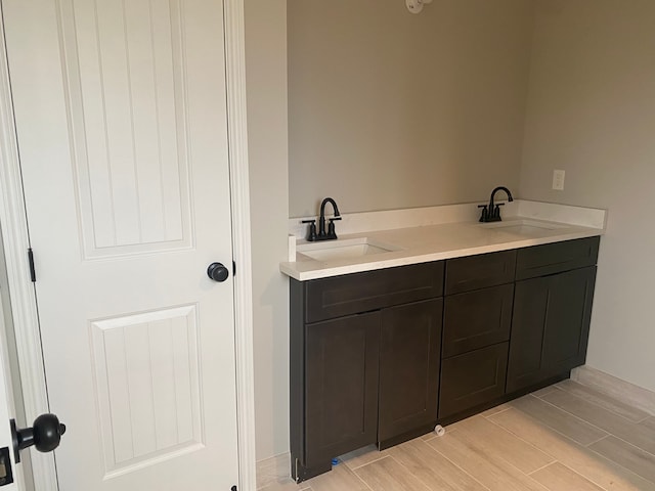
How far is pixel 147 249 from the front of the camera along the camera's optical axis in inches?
65.2

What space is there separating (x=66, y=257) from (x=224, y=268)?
0.51 meters

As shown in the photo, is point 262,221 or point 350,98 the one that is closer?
point 262,221

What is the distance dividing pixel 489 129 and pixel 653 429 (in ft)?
5.99

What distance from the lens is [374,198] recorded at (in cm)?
266

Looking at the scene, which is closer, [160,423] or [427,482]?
[160,423]

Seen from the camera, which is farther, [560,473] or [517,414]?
[517,414]

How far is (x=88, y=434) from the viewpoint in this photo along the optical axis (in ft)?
5.45

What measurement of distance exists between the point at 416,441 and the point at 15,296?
1.83 m

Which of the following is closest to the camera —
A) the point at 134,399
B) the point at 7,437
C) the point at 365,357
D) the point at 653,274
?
the point at 7,437

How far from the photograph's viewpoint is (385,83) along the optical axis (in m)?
2.56

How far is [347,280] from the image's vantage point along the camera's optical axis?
6.57 feet

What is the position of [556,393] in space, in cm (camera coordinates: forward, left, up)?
(287, -131, -85)

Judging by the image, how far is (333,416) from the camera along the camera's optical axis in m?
2.08

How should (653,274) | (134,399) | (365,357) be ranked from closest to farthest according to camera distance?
1. (134,399)
2. (365,357)
3. (653,274)

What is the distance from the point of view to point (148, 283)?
1.67 m

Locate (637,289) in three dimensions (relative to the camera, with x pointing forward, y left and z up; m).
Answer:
(2.68, -1.66, -0.24)

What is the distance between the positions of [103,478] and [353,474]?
1015mm

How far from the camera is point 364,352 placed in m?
2.12

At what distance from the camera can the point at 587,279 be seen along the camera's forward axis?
285cm

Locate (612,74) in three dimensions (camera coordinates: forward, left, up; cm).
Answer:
(267, -152, 91)

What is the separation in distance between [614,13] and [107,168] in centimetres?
263

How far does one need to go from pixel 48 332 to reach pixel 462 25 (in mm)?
2501
